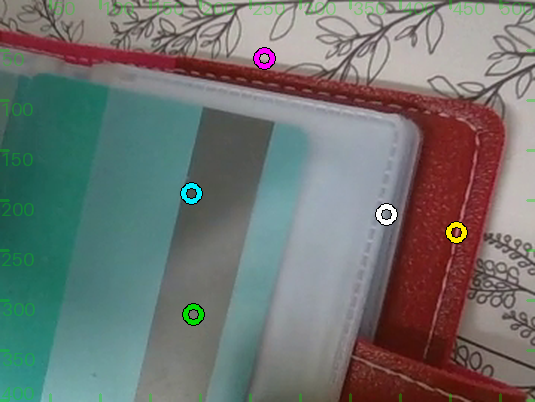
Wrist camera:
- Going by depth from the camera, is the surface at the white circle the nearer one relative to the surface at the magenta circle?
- Yep
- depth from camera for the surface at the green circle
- Roughly 9.6 centimetres.
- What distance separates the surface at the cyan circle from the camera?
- I'd estimate 9.7 centimetres.
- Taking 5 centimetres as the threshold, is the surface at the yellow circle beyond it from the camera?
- Yep
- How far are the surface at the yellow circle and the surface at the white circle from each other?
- Roughly 1.2 centimetres.
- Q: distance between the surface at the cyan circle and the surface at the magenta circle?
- About 3.0 centimetres apart.
